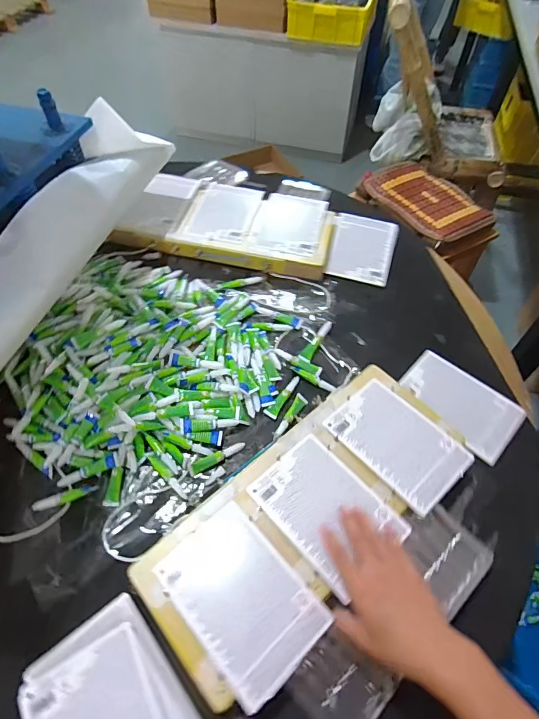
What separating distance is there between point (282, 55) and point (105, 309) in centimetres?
205.2

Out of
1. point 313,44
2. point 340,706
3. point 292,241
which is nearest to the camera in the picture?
point 340,706

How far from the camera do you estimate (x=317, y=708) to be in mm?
428

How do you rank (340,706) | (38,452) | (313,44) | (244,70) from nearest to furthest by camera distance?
(340,706), (38,452), (313,44), (244,70)

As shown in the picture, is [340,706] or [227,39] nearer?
[340,706]

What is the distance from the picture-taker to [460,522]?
1.762 feet

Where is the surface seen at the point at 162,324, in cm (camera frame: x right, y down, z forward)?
(-17.1, -5.6, 67.1)

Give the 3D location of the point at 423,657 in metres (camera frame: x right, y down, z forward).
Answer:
(0.130, 0.251, 0.350)

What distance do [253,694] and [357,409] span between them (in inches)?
13.39

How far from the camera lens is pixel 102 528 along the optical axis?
51.9cm

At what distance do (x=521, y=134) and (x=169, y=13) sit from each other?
1800mm

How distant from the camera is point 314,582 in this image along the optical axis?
1.502 ft

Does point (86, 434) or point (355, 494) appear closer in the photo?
point (355, 494)

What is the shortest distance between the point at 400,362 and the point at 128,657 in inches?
20.91

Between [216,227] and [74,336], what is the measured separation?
332 mm

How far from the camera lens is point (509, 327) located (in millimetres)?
1788

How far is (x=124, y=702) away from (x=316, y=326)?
544 mm

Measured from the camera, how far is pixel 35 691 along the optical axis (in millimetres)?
417

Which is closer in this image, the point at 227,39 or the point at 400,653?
the point at 400,653

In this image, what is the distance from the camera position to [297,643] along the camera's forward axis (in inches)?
16.62

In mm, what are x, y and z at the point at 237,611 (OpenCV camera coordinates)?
(-34, 266, 440)

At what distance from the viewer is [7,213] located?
546 millimetres

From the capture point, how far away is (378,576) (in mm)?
410
